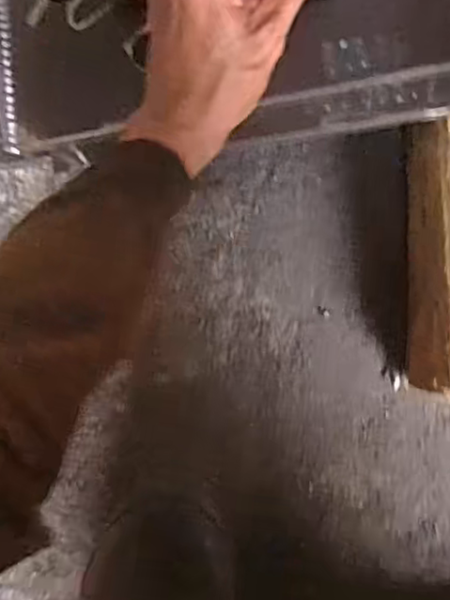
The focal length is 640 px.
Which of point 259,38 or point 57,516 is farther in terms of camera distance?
point 57,516

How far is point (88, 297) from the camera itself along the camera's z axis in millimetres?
301

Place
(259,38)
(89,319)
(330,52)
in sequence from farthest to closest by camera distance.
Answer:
(330,52) > (259,38) > (89,319)

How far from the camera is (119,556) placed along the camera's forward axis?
1.662ft

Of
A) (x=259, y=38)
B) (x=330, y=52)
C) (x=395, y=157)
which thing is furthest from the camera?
(x=395, y=157)

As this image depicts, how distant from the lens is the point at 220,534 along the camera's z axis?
0.503 meters

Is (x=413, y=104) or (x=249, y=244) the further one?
(x=249, y=244)

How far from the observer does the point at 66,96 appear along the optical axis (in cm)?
41.7

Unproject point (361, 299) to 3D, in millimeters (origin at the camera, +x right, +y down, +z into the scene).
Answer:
(109, -1, 512)

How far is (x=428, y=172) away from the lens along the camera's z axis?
460 mm

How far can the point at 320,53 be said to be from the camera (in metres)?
0.403

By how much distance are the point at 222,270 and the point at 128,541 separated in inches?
8.70

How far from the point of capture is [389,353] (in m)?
0.508

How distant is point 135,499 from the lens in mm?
513

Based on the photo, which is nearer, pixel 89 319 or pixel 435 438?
pixel 89 319

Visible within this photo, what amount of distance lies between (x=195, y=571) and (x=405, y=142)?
369mm

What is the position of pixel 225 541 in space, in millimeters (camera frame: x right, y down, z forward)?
(1, 183, 501)

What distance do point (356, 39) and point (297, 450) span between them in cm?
30.6

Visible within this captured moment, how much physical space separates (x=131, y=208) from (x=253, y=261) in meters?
0.211

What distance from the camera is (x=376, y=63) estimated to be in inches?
15.95

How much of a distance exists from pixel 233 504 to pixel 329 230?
227 millimetres

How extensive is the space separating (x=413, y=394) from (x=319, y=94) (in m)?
0.245

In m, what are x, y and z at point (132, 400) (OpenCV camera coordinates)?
(-0.073, 0.079, 0.519)
